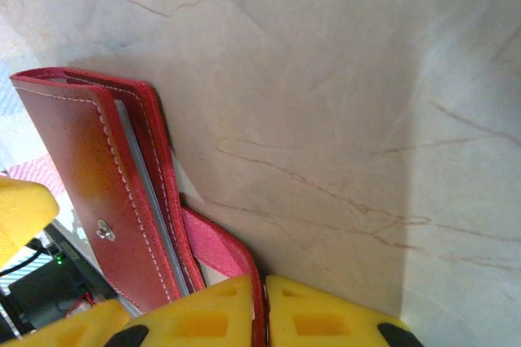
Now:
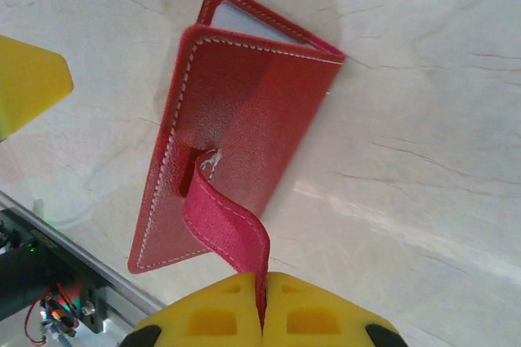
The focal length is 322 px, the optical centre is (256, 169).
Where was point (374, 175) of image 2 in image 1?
[241, 202]
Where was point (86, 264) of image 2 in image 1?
[100, 275]
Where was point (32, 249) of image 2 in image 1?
[60, 261]
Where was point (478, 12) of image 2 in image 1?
out of view
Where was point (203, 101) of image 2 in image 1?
moved
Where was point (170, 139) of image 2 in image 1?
moved
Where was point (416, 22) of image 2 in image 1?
out of view
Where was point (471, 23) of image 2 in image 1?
out of view
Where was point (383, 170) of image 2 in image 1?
[247, 195]
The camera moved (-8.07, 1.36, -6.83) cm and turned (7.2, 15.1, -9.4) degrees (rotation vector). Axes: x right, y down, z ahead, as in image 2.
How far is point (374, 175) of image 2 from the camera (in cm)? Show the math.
Same point in image 1: (241, 202)
Lens distortion: small
Corrected for the turn = (241, 202) rotated by (-7.2, -15.1, 9.4) degrees = (143, 236)
Parallax in x = 143 − 374 = -231 px
Pixels from centre = 143 − 256 = -113 px
Depth = (focal length × move right − pixels from centre × move ahead) / parallax = (322 × (-8.07) − (-113) × (-6.83)) / (-231) = (-2598.54 − 771.79) / (-231) = -3370.33 / (-231) = 14.6 cm
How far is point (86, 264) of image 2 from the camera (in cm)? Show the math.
Same point in image 1: (100, 275)
Lens distortion: small
Corrected for the turn = (100, 275) rotated by (-7.2, -15.1, 9.4) degrees = (-61, 307)
Parallax in x = -61 − 86 = -147 px
Pixels from centre = -61 − 256 = -317 px
Depth = (focal length × move right − pixels from centre × move ahead) / parallax = (322 × (-8.07) − (-317) × (-6.83)) / (-147) = (-2598.54 − 2165.11) / (-147) = -4763.65 / (-147) = 32.4 cm
